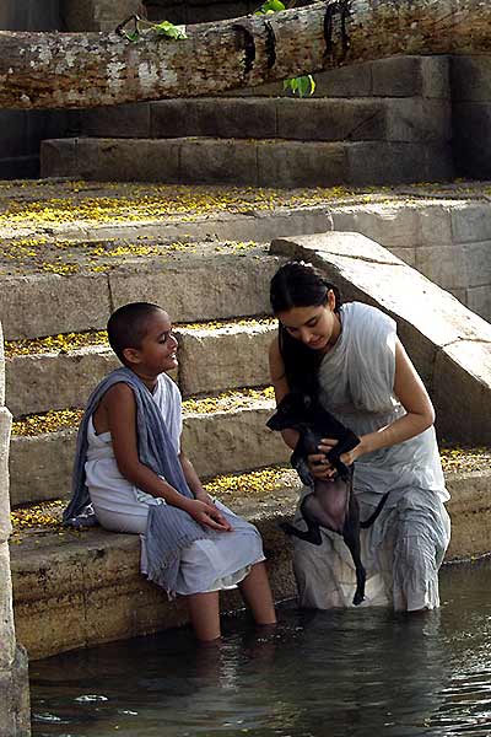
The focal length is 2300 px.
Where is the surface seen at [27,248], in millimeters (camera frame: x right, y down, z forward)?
(-1042, -572, 10995)

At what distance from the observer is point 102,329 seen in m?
10.1

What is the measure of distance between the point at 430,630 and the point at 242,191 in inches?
279

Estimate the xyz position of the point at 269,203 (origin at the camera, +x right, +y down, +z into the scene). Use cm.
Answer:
(14, -94, 1315)

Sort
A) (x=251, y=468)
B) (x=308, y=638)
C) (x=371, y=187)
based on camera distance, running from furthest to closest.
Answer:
1. (x=371, y=187)
2. (x=251, y=468)
3. (x=308, y=638)

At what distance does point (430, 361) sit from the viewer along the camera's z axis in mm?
10217

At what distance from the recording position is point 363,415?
824 cm

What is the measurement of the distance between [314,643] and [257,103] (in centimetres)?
882

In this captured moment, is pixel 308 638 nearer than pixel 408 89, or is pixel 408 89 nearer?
pixel 308 638

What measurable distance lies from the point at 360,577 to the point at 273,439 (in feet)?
6.16

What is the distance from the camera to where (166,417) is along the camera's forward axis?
834 centimetres

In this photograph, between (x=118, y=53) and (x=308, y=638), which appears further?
(x=308, y=638)

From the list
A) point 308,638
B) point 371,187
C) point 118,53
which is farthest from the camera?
point 371,187

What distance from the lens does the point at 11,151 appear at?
17519 mm

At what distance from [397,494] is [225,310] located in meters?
2.57

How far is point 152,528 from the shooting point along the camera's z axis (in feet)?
26.3

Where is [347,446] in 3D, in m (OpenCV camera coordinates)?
(0.35, 0.26, 7.78)

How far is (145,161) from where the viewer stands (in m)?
16.3

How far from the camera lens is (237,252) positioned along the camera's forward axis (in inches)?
436

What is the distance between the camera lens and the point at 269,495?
9076 millimetres

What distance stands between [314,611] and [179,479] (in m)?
0.68

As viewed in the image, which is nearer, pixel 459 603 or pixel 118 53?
pixel 118 53

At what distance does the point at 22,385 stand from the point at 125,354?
118 centimetres
